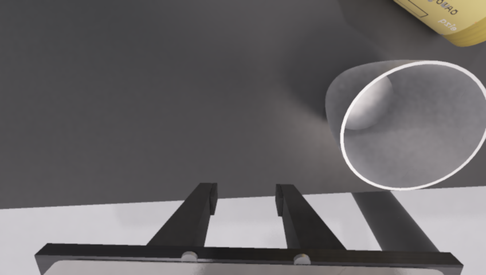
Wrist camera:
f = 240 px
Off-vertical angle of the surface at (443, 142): 3°
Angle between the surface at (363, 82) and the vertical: 1°
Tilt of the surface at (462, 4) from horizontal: 44°
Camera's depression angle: 68°
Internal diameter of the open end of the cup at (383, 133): 0.073 m
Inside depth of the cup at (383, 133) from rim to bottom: 0.084 m
